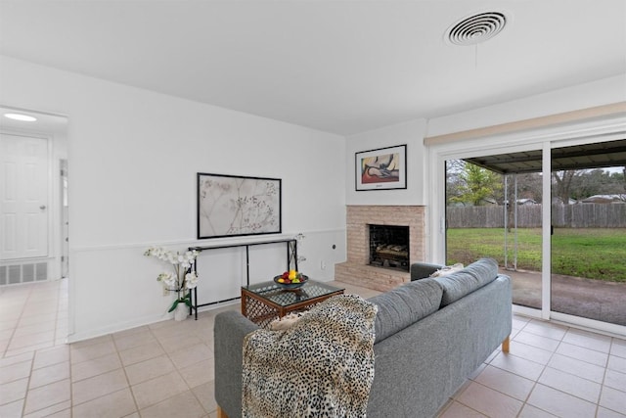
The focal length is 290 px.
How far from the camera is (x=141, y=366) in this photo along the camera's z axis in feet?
7.31

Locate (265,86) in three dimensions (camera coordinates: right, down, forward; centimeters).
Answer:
(-47, -122, 289)

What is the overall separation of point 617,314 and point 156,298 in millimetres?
4606

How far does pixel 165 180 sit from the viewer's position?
3.11 meters

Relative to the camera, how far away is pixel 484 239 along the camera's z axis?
143 inches

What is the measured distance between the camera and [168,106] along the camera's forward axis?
3.13 metres

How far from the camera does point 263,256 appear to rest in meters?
3.91

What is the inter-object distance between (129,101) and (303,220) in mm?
2577

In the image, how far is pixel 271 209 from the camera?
13.0ft

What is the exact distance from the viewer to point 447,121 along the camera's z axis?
378 centimetres

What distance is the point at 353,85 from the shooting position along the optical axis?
9.43 ft

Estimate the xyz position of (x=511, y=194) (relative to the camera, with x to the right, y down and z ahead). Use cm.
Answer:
(230, -17, 338)

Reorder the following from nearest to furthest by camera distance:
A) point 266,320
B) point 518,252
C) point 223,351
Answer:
point 223,351, point 266,320, point 518,252

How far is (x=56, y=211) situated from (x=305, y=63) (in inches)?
187

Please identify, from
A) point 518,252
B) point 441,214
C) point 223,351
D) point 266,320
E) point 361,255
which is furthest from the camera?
point 361,255

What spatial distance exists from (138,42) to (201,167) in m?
1.45

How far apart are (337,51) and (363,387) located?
2193mm

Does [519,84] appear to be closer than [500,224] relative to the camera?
Yes

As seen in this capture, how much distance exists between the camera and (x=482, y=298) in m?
1.91

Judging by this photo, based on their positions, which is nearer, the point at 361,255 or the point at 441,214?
the point at 441,214

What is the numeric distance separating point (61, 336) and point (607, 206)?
5.39 metres

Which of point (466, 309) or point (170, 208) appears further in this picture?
point (170, 208)

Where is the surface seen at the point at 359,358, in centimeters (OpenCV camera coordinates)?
(17, 55, 106)
